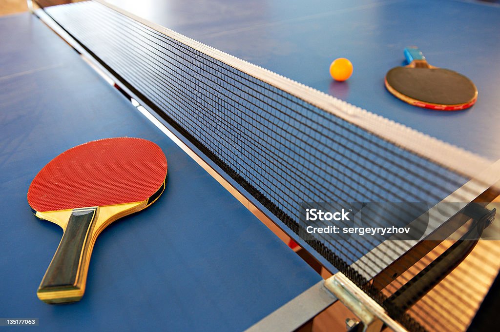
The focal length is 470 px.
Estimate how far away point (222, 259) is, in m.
0.461
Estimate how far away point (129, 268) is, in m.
0.457
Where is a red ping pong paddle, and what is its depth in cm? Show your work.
Position in the image: (92, 203)
Edge pixels: (36, 293), (132, 139)
Size in the image = sqrt((132 - 36)**2 + (293 - 139)**2) = 181 px
True size ~ 19.6 cm
Depth = focal length * true size / size in the image = 470 * 19.6 / 181 = 50.9 cm
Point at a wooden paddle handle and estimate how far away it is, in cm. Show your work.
Position in the image: (69, 260)
Edge pixels: (55, 302), (88, 208)
Size in the image = sqrt((88 - 55)**2 + (302 - 208)**2) = 100 px
True size ~ 9.2 cm
Depth = focal length * true size / size in the image = 470 * 9.2 / 100 = 43.2 cm
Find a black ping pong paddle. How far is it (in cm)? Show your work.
Position in the image: (430, 85)
Edge pixels: (388, 71), (477, 99)
Size in the image = sqrt((477 - 388)**2 + (99 - 71)**2) = 93 px
True size ~ 15.2 cm
Depth = focal length * true size / size in the image = 470 * 15.2 / 93 = 76.8 cm
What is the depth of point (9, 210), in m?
0.520
